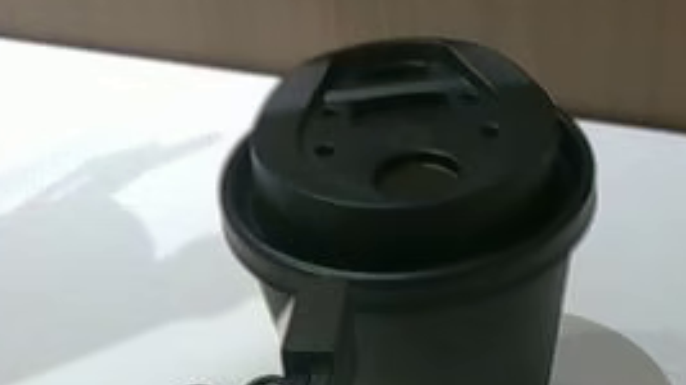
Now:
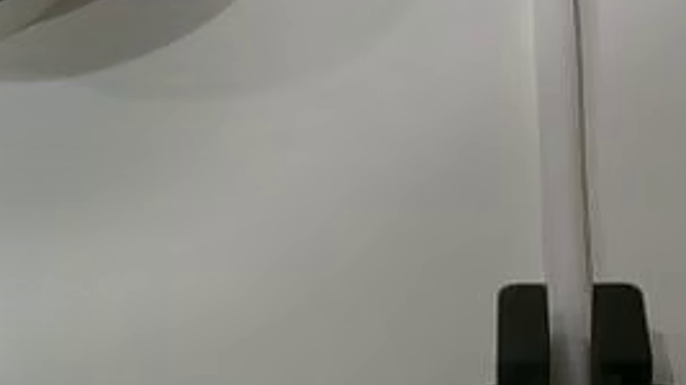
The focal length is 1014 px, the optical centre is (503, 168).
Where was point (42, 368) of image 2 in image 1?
out of view
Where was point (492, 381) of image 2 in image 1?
out of view
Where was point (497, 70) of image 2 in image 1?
out of view
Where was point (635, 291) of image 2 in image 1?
out of view
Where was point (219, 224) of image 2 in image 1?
out of view
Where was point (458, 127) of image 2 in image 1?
out of view
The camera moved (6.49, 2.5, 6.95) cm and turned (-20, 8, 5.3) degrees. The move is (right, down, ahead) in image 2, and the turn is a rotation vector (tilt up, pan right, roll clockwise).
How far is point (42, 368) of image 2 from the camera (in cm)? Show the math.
Match in image 1: out of view, so can't triangulate
Estimated depth: about 17.2 cm
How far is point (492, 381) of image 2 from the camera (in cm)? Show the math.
Match in image 1: out of view, so can't triangulate
Estimated depth: about 17.5 cm
